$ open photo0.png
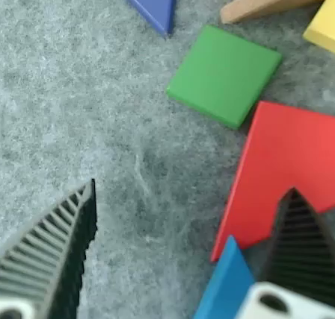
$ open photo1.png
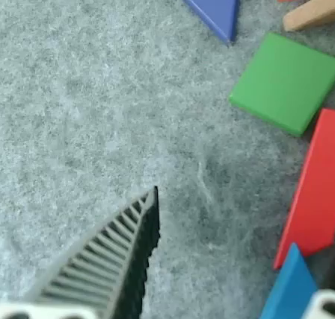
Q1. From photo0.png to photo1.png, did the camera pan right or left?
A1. left

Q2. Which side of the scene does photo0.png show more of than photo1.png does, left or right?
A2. right

